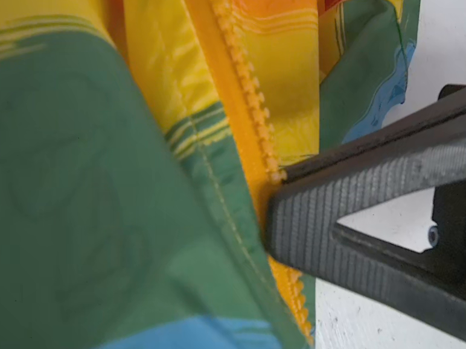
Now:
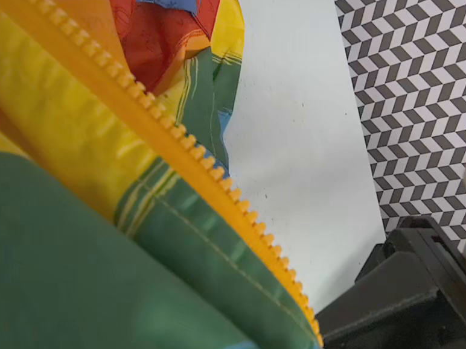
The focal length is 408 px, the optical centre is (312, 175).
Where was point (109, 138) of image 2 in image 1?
moved
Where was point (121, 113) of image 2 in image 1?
moved
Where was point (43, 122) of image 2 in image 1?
moved
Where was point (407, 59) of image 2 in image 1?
out of view
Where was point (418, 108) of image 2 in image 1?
out of view
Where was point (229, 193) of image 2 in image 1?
moved
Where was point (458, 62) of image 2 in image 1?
out of view
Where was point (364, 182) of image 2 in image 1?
out of view
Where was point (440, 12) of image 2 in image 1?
out of view
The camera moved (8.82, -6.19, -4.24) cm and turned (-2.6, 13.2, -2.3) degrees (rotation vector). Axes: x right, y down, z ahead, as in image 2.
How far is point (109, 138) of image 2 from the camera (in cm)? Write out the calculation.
Match in image 1: it moved, so can't triangulate
Depth ≈ 8.1 cm
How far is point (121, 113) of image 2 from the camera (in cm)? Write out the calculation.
Match in image 1: it moved, so can't triangulate
Depth ≈ 8.3 cm
